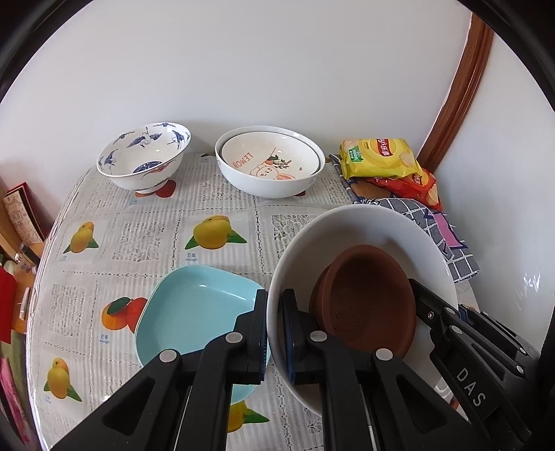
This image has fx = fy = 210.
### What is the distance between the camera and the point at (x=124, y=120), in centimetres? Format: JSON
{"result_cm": 31.9}

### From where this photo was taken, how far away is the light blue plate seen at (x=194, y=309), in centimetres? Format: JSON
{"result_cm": 22.9}

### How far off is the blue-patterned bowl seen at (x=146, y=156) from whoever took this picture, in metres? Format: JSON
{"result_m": 0.356}

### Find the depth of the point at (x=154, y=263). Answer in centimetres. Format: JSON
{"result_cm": 26.3}

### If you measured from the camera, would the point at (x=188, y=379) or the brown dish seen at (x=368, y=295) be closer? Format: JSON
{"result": "point at (x=188, y=379)"}

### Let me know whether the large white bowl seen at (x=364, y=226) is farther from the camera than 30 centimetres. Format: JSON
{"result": false}

